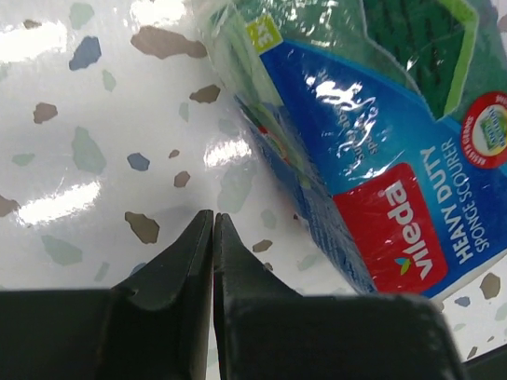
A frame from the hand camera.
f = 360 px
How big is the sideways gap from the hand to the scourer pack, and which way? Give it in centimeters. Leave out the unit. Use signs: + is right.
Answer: 4.2
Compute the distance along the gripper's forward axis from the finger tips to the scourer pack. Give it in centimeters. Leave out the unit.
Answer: 0.9
